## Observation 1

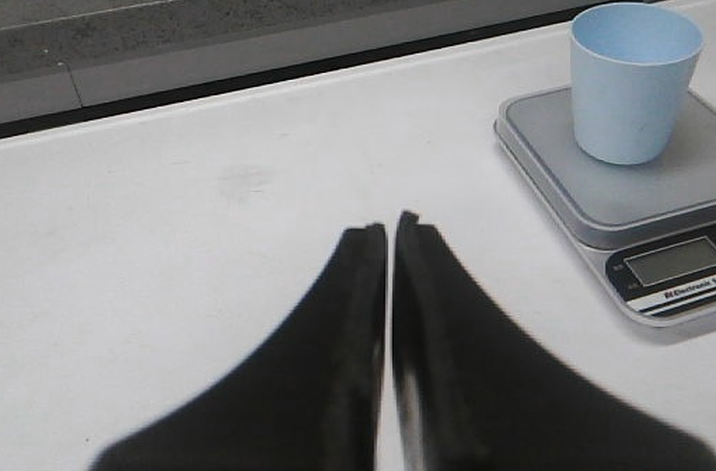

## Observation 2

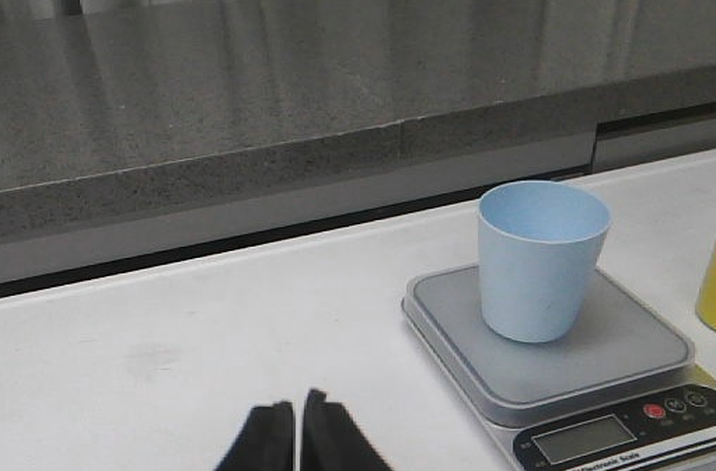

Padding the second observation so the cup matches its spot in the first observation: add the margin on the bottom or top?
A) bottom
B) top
A) bottom
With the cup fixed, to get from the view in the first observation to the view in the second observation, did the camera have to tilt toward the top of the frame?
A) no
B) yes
B) yes
